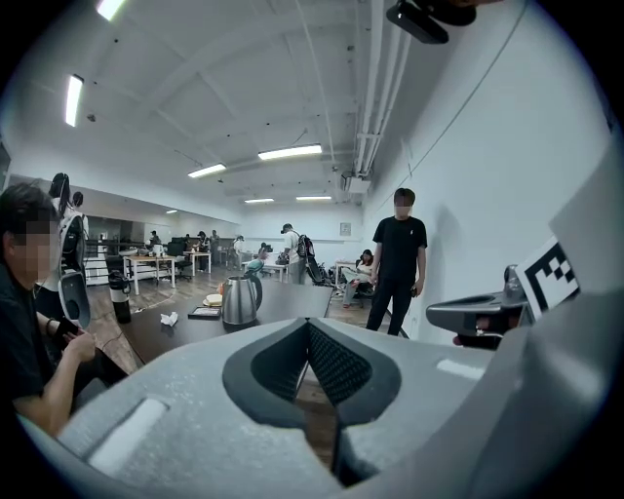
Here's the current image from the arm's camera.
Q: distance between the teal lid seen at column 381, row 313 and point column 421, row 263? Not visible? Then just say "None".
None
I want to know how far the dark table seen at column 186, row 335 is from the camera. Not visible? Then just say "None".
38.3 centimeters
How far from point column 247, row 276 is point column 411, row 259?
124.6 centimeters
